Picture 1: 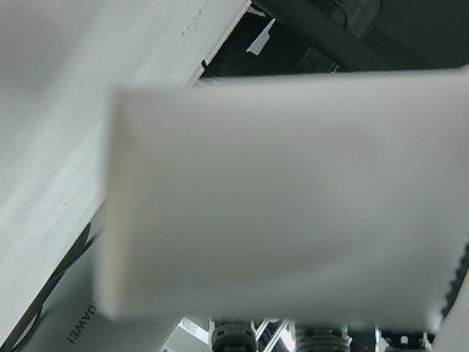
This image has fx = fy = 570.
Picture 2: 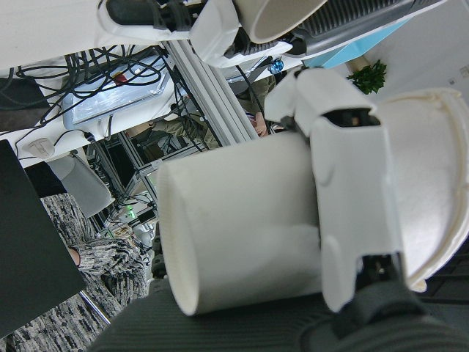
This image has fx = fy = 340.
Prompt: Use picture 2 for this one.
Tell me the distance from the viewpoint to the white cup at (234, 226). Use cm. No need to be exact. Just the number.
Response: 10

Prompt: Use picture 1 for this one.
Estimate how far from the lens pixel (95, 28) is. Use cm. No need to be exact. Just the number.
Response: 20

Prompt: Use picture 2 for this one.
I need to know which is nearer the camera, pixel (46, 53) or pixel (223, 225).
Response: pixel (223, 225)

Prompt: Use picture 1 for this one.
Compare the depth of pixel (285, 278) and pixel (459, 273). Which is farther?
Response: pixel (285, 278)

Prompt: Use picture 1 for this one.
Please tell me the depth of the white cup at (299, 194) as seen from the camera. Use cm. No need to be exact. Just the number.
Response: 11

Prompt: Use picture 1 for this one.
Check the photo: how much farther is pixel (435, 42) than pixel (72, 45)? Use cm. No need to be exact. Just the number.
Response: 47

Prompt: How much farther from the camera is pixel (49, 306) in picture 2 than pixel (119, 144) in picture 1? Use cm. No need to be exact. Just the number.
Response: 42

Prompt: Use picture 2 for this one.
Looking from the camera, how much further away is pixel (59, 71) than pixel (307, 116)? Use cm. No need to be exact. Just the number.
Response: 57

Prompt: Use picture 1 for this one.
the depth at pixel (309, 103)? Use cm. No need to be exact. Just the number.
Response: 12

